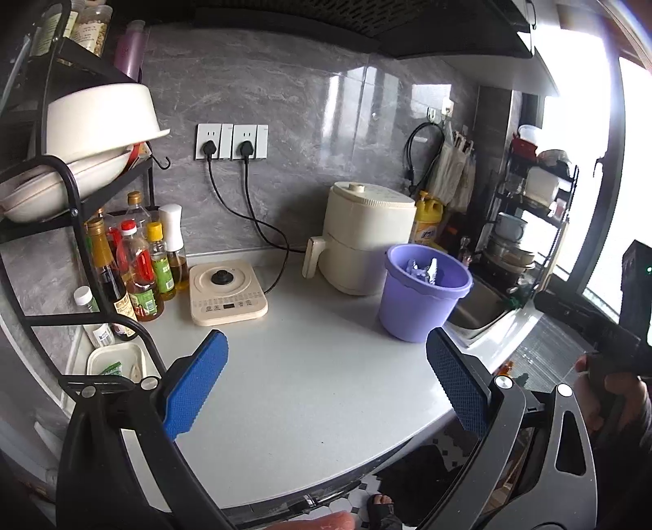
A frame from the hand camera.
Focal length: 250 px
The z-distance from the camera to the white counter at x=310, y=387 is 39.1 cm.
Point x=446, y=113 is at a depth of 74.9 cm.
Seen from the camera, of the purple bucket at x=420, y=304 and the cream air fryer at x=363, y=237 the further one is the cream air fryer.
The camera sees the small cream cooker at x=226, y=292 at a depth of 54.0 cm.
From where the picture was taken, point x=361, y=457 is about 28.5 cm away.
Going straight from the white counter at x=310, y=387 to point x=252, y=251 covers 42.6 cm.
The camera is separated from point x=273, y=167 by 60.6 cm.
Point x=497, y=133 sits 74.5 cm from the camera.
